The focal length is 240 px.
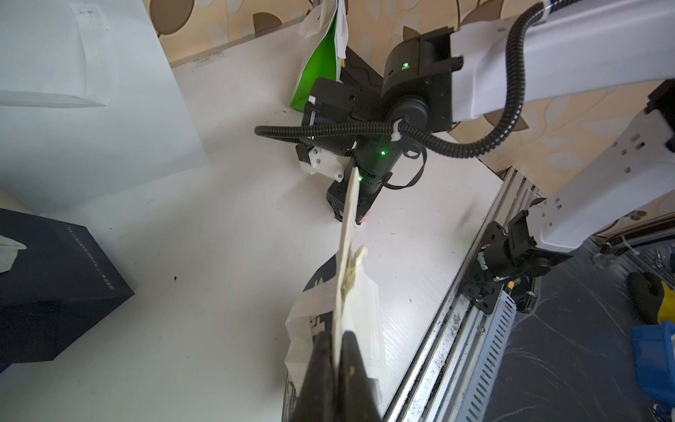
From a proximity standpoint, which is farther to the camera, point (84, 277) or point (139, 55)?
point (139, 55)

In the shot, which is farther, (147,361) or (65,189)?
(65,189)

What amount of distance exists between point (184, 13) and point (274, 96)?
223mm

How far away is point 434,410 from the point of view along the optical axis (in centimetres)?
35.4

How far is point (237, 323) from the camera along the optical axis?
0.337m

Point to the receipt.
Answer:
[364,304]

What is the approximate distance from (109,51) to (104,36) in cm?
1.3

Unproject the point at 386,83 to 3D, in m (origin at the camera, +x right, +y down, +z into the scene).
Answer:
(0.046, -0.113, 0.222)

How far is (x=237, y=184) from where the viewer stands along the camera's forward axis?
42.3 cm

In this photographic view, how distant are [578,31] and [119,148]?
1.662 ft

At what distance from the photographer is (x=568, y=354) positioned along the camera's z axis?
0.448 meters

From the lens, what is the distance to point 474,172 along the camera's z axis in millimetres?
601

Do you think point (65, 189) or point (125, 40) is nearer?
point (125, 40)

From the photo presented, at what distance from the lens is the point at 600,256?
57.7cm

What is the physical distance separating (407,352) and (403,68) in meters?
0.375

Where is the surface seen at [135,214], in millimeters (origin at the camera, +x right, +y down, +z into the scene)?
(-308, 5, 360)

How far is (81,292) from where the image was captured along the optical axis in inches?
9.73

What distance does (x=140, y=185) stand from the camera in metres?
0.380
